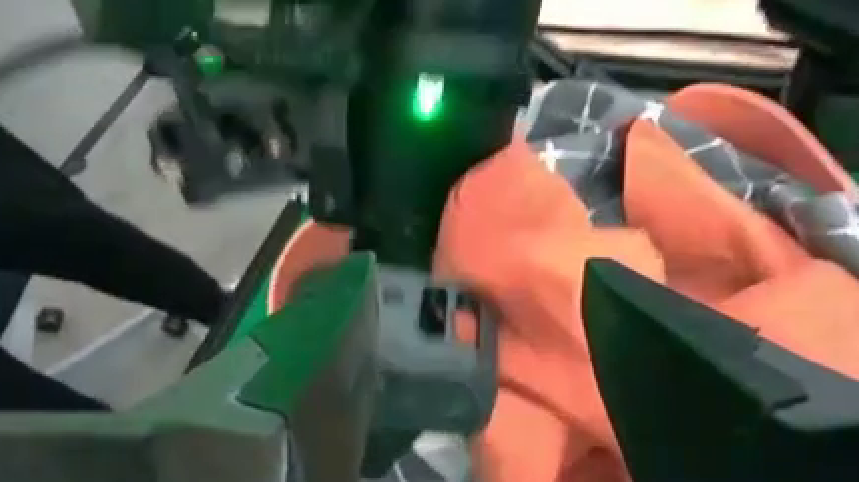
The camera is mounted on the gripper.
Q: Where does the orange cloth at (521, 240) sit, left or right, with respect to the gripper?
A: Right
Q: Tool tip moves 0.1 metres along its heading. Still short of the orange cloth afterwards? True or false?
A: False
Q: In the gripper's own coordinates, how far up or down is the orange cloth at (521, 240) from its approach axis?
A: Down by 0.024 metres
